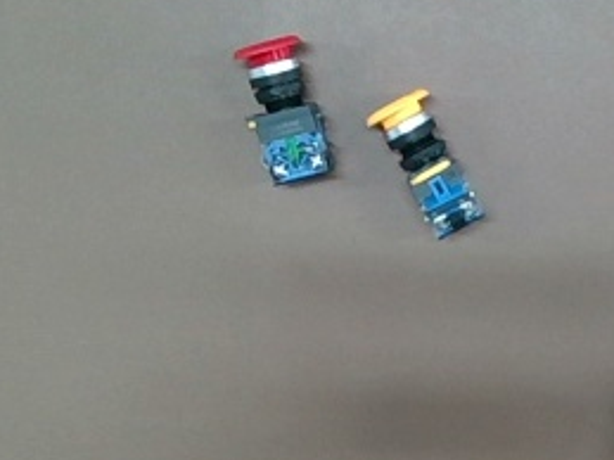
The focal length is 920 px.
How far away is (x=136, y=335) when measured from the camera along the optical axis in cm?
57.9

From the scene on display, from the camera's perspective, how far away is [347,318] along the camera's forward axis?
555 mm

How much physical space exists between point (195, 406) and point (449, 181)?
21.4 cm

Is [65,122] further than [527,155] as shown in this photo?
Yes

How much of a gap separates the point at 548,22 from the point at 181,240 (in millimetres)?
249

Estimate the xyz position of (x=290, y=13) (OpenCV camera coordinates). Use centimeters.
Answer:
(-0.7, -12.2, 53.4)

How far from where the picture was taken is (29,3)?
0.560 m

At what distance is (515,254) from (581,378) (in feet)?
0.284

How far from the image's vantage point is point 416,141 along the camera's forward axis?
0.506 meters

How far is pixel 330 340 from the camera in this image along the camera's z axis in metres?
0.558

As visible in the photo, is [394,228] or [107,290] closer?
[394,228]

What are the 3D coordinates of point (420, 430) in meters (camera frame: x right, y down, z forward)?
(0.070, 0.123, 0.557)

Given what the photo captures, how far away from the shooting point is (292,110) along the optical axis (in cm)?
51.5

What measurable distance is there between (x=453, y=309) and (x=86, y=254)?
22.1 cm

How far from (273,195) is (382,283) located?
8.2cm

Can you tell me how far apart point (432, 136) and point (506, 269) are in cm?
9.2

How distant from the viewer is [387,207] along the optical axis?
54.0 centimetres

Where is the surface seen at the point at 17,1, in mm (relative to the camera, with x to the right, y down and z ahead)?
(-160, -129, 562)

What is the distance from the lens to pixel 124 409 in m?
0.588

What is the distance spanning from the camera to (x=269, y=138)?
520 mm

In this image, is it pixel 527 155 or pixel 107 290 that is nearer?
pixel 527 155
